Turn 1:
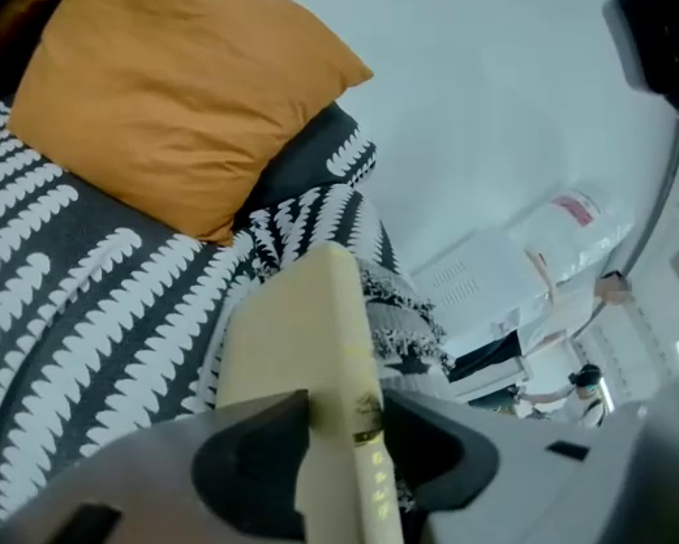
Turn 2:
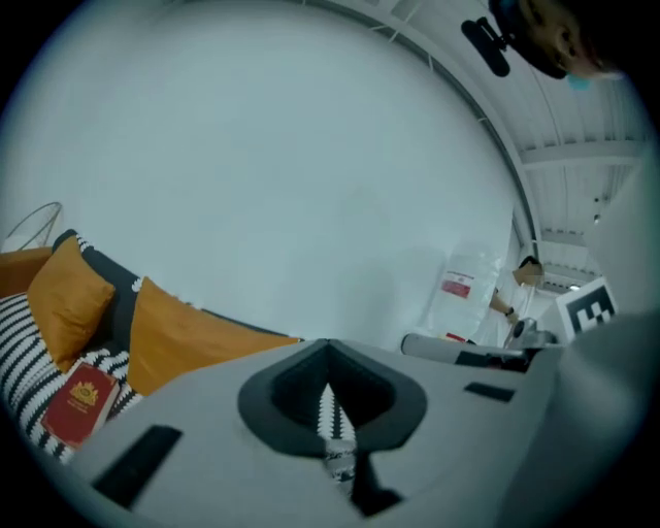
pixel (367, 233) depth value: 0.61 m
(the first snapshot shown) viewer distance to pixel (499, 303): 0.44 m
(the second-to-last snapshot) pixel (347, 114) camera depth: 0.35 m
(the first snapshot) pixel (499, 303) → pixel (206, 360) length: 0.64 m
